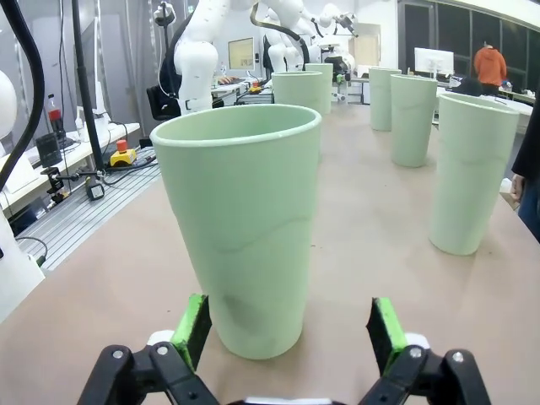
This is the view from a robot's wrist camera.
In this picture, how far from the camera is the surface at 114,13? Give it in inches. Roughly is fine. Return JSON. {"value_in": 115}
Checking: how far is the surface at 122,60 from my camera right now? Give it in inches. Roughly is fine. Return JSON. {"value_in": 132}
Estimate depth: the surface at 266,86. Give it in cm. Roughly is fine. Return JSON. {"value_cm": 249}
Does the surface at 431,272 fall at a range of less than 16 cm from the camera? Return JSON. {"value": false}
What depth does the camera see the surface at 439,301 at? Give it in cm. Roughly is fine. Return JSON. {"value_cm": 24}
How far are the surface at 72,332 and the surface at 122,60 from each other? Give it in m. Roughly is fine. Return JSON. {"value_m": 4.20}
